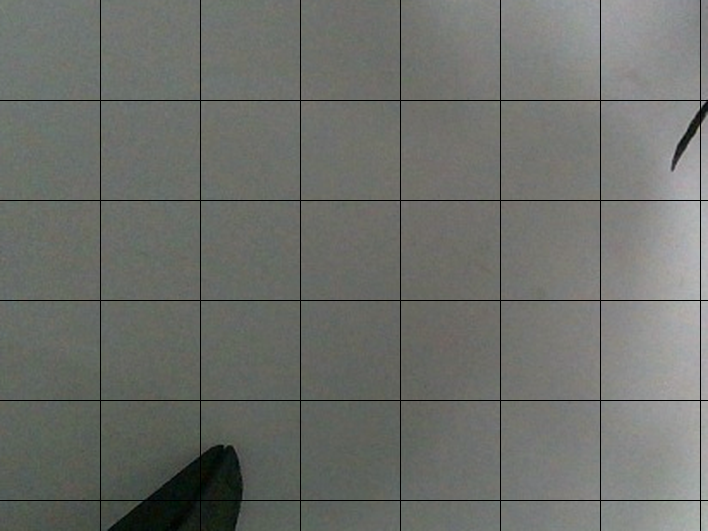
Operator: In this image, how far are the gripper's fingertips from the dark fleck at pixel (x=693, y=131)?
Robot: 105 mm.
